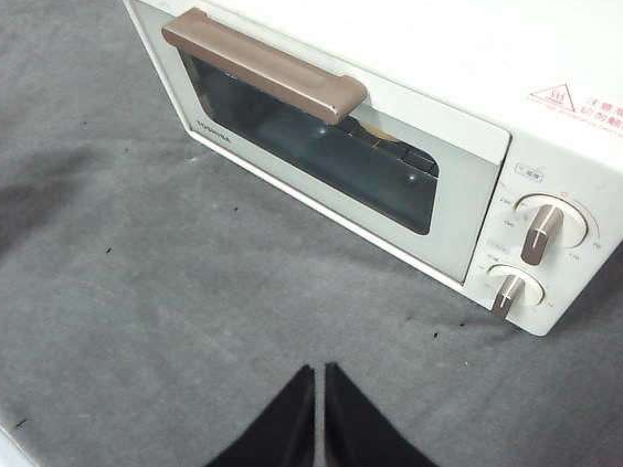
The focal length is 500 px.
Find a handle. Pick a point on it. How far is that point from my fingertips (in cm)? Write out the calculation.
Where the fingertips would meet: at (321, 380), depth: about 12.3 cm
Handle: at (328, 96), depth: about 26.3 cm
Ahead = object depth - fingertip depth = 26.3 - 12.3 = 14.0 cm
Right of the fingertips: about 0.5 cm
Down from the fingertips: about -11.7 cm
Straight-line distance = sqrt(ahead^2 + right^2 + down^2) = sqrt(14.0^2 + 0.5^2 + (-11.7)^2) = 18.3 cm
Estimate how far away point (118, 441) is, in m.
0.376
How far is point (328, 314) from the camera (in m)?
0.409
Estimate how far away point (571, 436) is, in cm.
34.6
